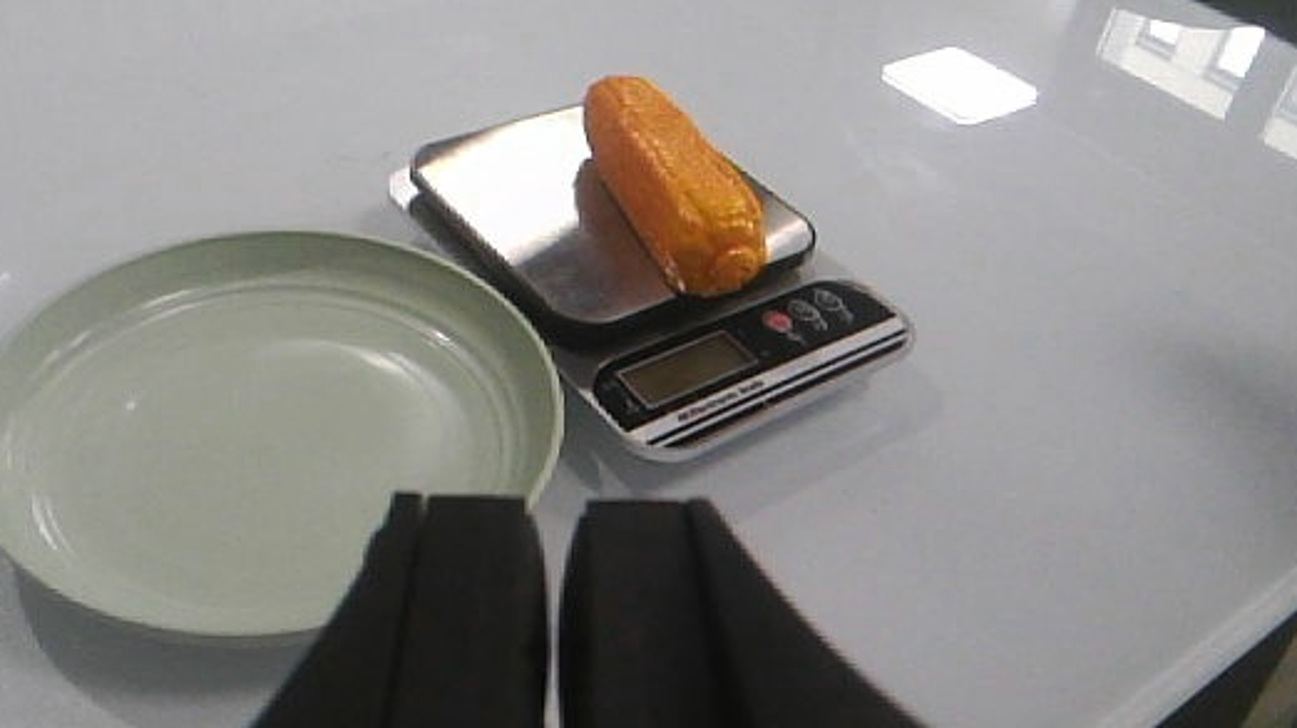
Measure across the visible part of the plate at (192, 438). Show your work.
Real span: about 19.3 cm
Edge pixels: (16, 563), (487, 286)
Apparent span = sqrt((487 - 16)^2 + (563 - 286)^2) = 546 px
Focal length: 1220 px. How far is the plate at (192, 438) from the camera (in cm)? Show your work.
Depth = focal length * real span / apparent span = 1220 * 19.3 / 546 = 43.1 cm
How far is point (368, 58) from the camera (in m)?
0.68
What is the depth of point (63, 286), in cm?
50.0
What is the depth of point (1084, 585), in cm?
42.9
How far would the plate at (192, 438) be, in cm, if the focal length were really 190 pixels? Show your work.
Depth = focal length * real span / apparent span = 190 * 19.3 / 546 = 6.7 cm
